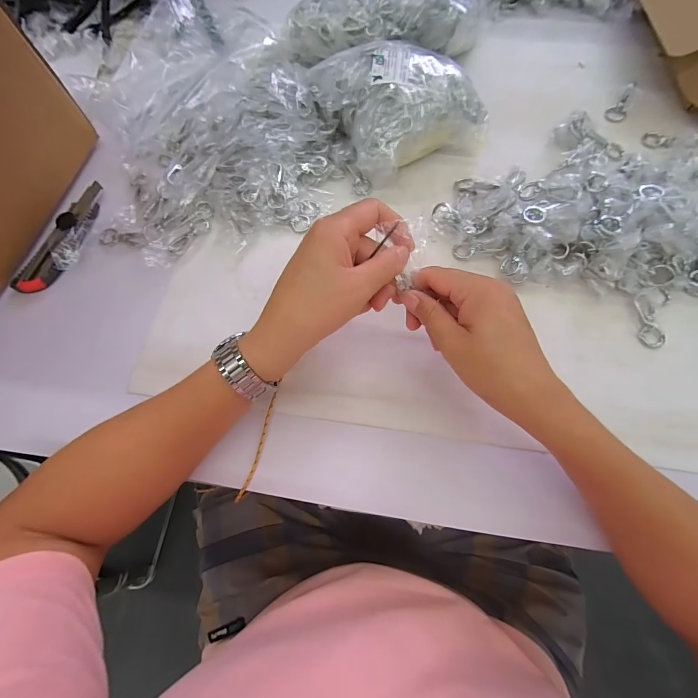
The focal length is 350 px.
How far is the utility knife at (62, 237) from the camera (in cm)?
40.5
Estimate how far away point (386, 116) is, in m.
0.38
